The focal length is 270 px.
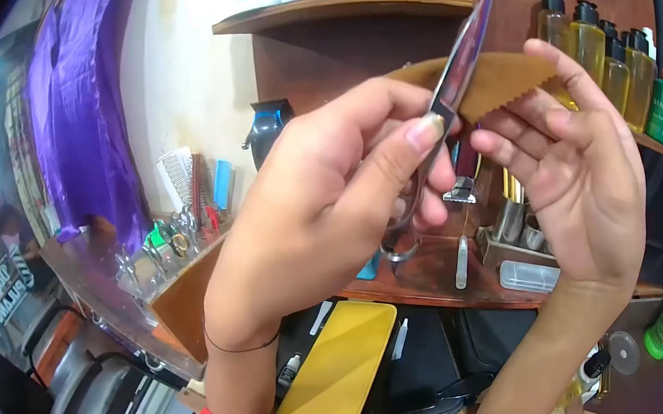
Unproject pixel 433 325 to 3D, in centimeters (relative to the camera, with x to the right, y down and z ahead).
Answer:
(14.0, 16.4, 33.0)

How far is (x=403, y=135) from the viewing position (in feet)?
0.350

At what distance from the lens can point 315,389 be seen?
0.824 feet

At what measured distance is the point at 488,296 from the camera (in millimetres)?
255

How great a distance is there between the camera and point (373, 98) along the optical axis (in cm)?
10.1

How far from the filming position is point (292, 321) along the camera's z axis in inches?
15.13

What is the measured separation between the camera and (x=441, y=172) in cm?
11.6

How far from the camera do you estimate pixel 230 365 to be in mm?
142

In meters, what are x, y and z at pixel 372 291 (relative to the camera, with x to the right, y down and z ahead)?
(0.045, 0.096, 0.294)

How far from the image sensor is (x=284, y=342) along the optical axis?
352mm

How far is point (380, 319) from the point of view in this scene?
1.064 feet

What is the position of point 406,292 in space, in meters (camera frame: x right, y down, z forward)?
(0.083, 0.095, 0.284)
